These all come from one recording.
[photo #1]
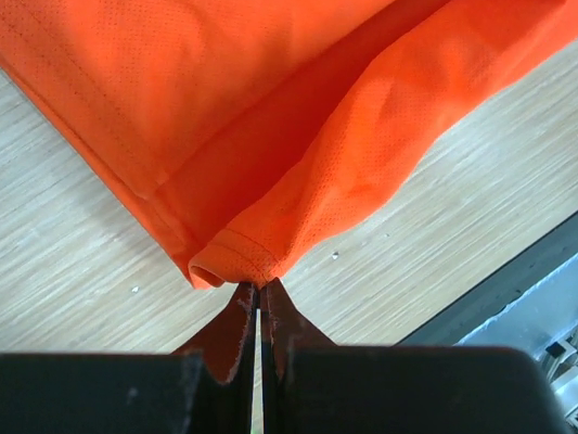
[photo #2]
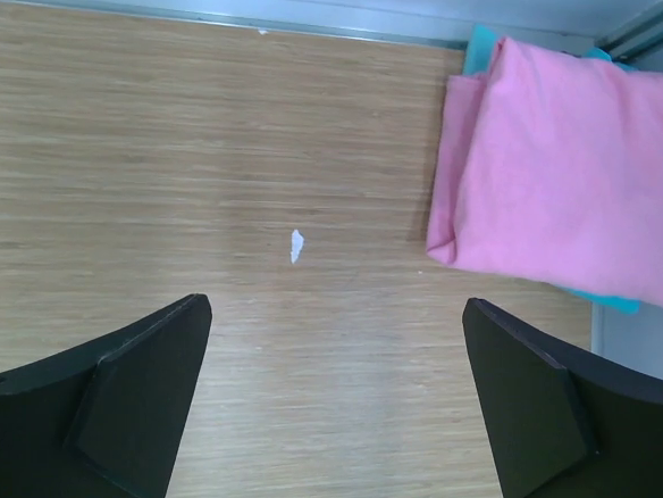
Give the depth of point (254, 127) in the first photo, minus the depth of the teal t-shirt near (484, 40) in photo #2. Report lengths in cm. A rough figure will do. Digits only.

-21

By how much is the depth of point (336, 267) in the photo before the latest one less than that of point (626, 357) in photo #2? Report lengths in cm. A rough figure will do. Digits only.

14

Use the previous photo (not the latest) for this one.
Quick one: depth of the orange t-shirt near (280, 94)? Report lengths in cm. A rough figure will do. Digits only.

20

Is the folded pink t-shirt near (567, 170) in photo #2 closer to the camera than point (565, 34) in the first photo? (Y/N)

N

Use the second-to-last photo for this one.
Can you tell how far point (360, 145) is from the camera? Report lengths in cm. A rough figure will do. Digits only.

18

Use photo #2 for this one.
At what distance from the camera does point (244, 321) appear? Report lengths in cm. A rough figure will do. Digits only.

39

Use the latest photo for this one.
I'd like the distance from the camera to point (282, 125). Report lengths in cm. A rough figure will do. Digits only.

39

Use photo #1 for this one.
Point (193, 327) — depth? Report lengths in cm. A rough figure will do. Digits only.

27

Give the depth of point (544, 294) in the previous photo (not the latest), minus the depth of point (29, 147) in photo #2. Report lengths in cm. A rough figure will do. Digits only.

27

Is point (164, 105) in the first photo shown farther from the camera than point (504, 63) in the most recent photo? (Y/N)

N

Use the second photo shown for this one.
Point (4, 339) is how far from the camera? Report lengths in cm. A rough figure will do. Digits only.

35

